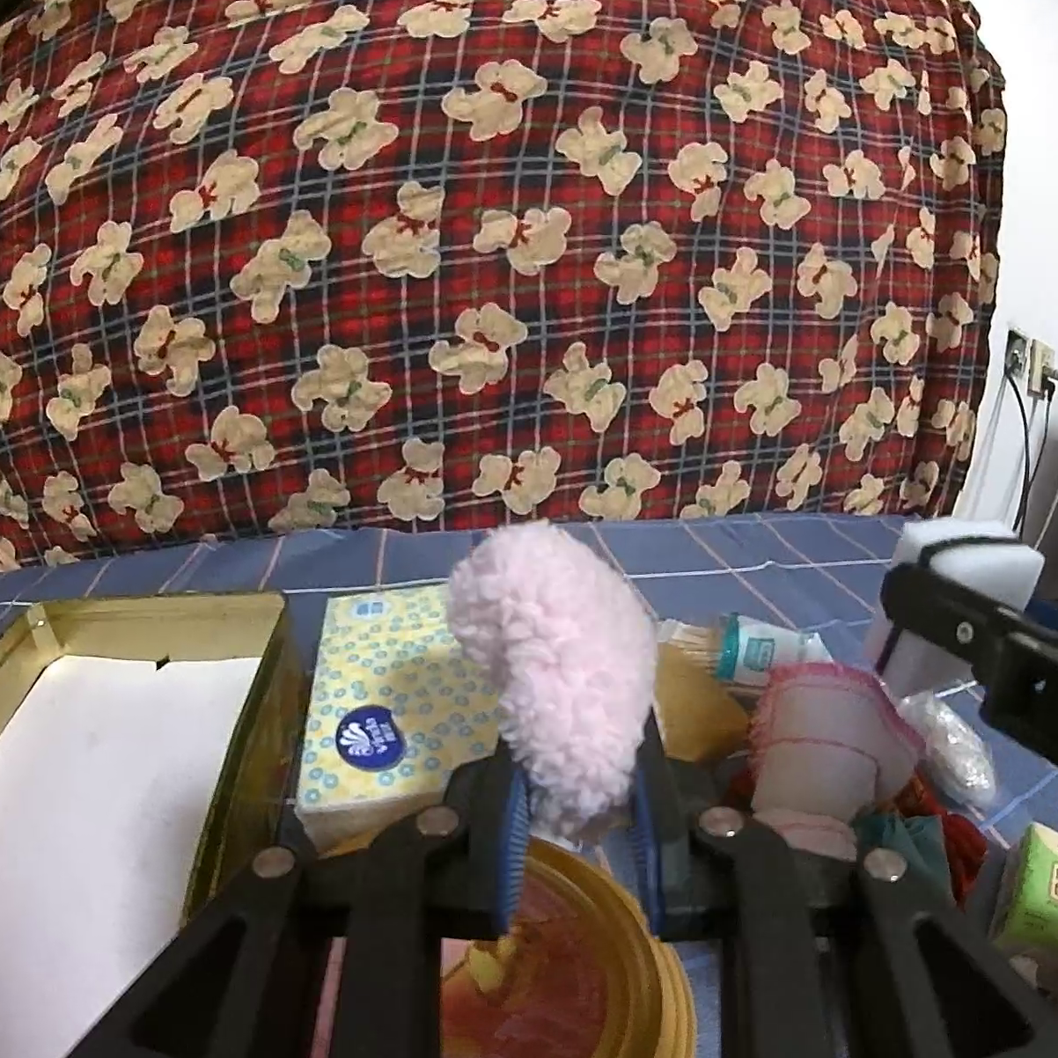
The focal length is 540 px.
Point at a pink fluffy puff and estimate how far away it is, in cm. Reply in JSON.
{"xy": [562, 639], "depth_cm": 9.9}
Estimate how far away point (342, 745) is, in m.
0.153
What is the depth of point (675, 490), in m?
0.504
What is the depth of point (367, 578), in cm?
35.7
